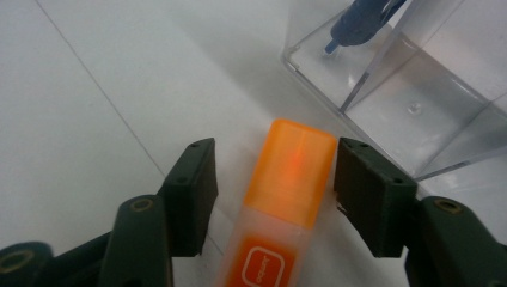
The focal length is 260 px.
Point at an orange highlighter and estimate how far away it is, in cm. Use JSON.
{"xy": [269, 237], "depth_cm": 8.4}
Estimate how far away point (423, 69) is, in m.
0.126
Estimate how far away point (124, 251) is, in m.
0.050
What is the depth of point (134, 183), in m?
0.109
